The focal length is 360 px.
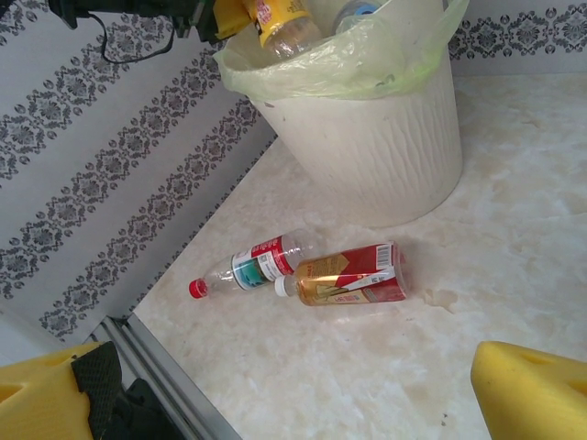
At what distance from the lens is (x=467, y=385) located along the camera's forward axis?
1.222 ft

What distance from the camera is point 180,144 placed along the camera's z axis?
77.1cm

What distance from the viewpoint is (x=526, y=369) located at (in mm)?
74

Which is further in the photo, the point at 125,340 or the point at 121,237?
the point at 121,237

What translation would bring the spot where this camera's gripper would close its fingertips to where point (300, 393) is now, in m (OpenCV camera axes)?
(0.008, 0.179, 0.359)

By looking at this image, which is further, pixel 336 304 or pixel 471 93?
pixel 471 93

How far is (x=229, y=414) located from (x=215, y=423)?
0.087ft

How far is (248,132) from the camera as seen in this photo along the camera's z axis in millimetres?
877

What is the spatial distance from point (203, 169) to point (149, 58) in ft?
0.806

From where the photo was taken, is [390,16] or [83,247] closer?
[390,16]

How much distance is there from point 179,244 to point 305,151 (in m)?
0.485

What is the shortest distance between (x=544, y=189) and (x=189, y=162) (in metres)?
0.653

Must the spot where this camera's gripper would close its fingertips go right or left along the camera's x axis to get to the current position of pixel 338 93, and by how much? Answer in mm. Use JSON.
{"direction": "right", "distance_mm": 44}

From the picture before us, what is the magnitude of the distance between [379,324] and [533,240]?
0.690 ft

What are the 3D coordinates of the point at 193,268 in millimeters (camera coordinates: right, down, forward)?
(-197, 87, 712)

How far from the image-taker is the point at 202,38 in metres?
0.396

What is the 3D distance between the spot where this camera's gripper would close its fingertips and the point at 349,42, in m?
0.300

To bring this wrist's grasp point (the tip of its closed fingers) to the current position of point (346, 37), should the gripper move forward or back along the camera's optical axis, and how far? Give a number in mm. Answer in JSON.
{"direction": "forward", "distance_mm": 220}

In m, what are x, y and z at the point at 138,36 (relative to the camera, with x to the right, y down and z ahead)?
(-0.289, -0.348, 0.662)

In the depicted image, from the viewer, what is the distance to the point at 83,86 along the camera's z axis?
0.624 metres

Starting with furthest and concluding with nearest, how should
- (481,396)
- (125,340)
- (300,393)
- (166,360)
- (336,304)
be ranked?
(125,340), (166,360), (336,304), (300,393), (481,396)

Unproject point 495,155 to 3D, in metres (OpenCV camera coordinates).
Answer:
(0.297, -0.101, 0.526)

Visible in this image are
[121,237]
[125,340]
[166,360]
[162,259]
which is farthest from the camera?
[162,259]

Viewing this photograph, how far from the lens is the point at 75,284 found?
69.9 centimetres

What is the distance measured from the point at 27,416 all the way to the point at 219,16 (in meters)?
0.419

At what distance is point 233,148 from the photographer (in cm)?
86.1

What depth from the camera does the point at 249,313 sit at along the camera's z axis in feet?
1.877
